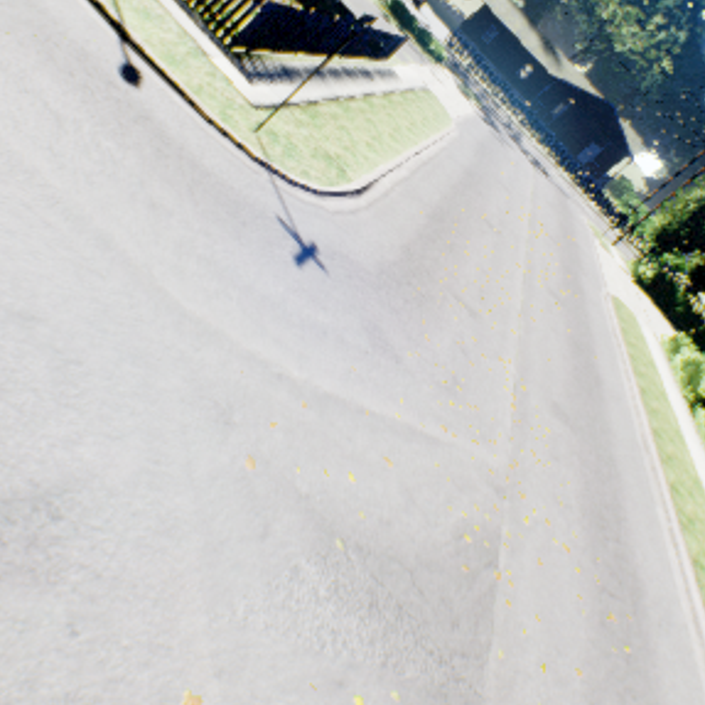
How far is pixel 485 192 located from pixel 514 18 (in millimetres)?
54732

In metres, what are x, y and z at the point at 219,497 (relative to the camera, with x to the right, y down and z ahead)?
(-0.99, 1.03, 6.53)

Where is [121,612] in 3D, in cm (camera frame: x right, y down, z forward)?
(-135, 147, 527)

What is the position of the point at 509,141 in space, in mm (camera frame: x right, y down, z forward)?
(9080, -12226, 43305)

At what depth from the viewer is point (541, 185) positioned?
1575 inches

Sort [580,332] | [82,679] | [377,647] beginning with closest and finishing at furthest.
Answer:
[82,679] < [377,647] < [580,332]

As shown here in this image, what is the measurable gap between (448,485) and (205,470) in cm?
384

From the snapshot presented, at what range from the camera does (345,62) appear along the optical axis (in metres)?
21.3

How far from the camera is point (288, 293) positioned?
960 cm

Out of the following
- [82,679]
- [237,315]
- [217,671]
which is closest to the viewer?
[82,679]

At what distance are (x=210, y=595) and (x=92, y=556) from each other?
0.92m

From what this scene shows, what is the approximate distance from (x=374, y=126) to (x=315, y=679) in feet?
48.5

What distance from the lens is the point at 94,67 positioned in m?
9.51

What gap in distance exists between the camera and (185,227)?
8.71 metres

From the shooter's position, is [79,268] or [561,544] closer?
[79,268]

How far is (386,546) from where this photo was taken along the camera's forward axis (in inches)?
310

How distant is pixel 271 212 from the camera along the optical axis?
10.7 metres

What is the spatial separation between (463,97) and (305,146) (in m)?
29.0

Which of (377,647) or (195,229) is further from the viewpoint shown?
(195,229)

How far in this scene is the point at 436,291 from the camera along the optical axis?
46.5ft

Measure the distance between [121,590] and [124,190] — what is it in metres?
4.33

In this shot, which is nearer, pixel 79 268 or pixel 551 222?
pixel 79 268

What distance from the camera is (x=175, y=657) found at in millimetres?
5382
